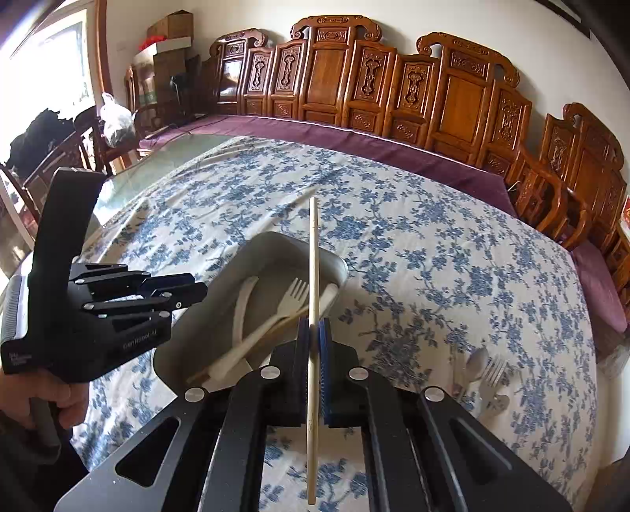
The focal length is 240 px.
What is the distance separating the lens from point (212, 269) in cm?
31.7

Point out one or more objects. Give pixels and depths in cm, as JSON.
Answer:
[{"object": "metal spoon", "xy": [475, 362], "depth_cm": 22.7}, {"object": "pale chopstick", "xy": [313, 268], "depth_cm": 15.7}, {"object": "tray", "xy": [335, 260], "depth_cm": 26.6}, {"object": "metal fork", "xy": [492, 374], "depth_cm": 21.5}]

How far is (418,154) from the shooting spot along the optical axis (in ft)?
2.949

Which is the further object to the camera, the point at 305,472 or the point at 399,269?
the point at 399,269

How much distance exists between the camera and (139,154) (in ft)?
4.172

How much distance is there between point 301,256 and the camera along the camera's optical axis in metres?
0.295

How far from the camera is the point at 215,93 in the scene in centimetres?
130.8

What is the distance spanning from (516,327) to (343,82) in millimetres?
1255

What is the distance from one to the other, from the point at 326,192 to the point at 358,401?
0.422 m

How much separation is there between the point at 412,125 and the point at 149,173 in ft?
3.612

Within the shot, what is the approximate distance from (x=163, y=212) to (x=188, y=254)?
156mm

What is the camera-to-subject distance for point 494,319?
0.268 metres

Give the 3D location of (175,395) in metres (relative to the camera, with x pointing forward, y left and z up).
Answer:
(0.201, 0.148, -0.138)

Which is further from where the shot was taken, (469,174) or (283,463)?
(469,174)

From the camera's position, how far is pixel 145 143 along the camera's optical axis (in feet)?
3.603

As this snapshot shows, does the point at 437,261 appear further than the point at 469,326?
Yes

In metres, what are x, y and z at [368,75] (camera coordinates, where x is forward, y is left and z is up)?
(0.902, -0.272, 0.936)

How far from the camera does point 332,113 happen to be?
3.578 ft
